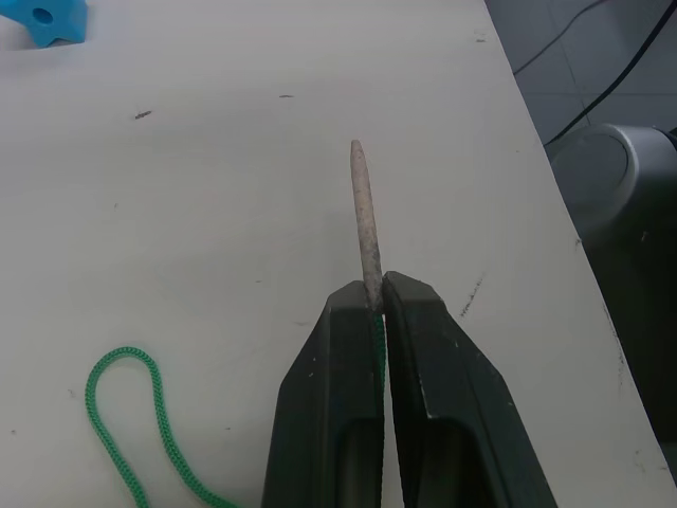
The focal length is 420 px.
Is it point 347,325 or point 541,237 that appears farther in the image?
point 541,237

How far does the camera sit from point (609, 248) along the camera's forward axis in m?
0.308

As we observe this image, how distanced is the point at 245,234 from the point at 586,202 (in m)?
0.273

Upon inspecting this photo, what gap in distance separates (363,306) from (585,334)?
9.0 centimetres

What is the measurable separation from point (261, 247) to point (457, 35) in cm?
14.3

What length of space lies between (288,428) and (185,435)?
0.234 feet

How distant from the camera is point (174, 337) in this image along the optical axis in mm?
130

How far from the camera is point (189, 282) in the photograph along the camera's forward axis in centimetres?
13.9

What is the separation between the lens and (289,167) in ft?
0.528

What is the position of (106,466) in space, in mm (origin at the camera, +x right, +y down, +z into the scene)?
(-64, 59, 114)

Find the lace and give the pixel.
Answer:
(365, 228)

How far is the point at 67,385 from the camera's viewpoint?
124 mm

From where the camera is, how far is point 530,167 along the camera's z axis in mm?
161

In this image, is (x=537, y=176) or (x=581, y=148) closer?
(x=537, y=176)

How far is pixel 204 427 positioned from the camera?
0.118m

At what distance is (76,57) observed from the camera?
0.194 meters

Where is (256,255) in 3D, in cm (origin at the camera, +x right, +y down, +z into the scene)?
(-2.8, 0.1, 14.3)

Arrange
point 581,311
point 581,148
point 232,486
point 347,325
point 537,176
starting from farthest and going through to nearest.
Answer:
point 581,148 → point 537,176 → point 581,311 → point 232,486 → point 347,325
